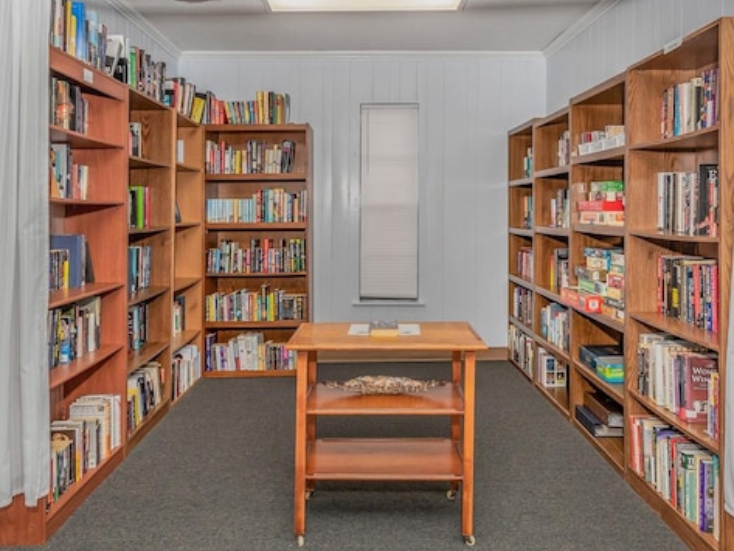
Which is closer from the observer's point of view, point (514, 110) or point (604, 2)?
point (604, 2)

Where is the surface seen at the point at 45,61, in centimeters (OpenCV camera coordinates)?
(-121, -81, 265)

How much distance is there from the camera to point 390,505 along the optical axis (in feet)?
10.1

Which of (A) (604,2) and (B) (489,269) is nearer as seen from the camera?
(A) (604,2)

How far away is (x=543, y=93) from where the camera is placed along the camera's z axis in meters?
6.04

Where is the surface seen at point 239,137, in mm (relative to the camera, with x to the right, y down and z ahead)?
(-1070, -1168, 5872)

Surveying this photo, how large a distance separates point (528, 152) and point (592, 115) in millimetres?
1435

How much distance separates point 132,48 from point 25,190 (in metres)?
1.91

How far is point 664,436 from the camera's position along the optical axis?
293 centimetres

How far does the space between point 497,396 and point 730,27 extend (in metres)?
3.05

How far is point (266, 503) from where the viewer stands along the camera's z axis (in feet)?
10.2

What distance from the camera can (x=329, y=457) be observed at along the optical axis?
2857mm

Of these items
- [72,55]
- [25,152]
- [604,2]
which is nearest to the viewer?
[25,152]

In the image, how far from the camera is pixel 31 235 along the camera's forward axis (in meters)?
2.60

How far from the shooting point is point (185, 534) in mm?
2832

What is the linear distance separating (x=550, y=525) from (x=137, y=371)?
259cm

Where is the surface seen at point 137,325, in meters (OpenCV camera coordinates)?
(-1.41, 0.31, 4.34)

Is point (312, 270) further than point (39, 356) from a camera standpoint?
Yes

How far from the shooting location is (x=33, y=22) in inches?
101

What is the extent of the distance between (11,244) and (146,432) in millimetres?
1929

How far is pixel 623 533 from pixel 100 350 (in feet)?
8.63

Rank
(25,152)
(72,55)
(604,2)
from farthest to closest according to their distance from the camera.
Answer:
(604,2) > (72,55) > (25,152)

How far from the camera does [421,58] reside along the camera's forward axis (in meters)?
6.01
